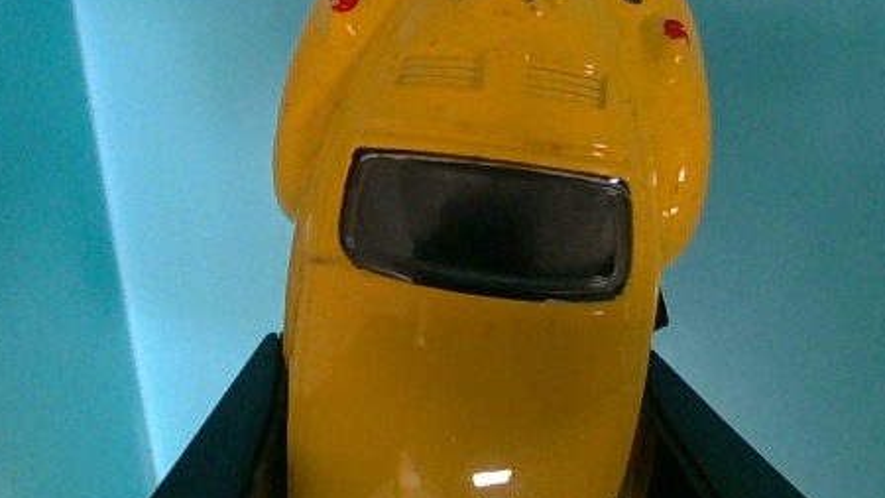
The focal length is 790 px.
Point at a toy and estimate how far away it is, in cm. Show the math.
Location: (492, 130)
Edge pixels: (290, 279), (659, 279)
Apparent span = 659 - 290 = 369 px
True span ≈ 3.5 cm
Distance = focal length × true span / apparent span = 790 × 3.5 / 369 = 7.5 cm
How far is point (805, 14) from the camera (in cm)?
15.4
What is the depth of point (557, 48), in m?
0.075
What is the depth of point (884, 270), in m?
0.156
